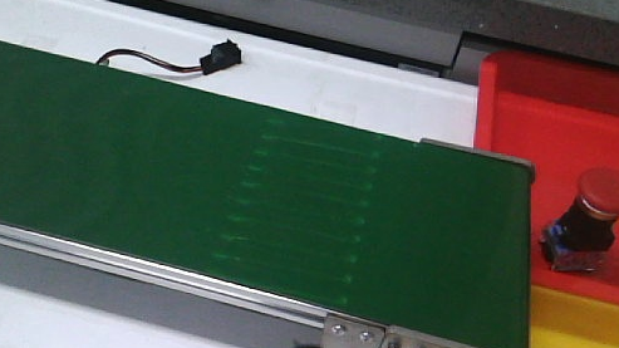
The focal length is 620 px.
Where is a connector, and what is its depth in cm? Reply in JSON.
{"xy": [224, 55], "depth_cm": 56.2}
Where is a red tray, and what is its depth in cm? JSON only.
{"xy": [568, 117], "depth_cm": 55.9}
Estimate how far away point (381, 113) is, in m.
0.546
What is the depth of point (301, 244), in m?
0.363
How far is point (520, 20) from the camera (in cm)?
51.2
